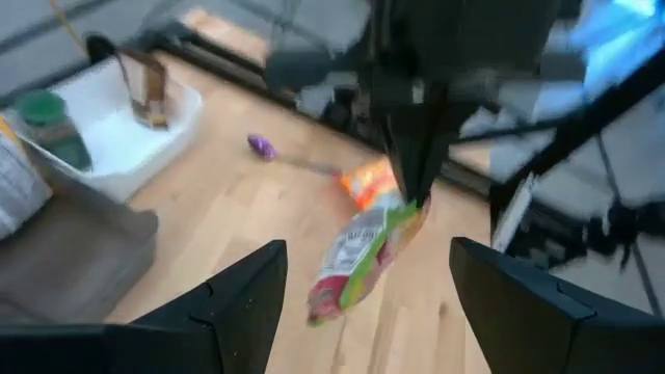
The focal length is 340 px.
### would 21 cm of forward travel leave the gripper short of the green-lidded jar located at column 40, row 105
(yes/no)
Yes.

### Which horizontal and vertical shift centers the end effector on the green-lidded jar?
Move 33.5 cm to the left and 1.8 cm up.

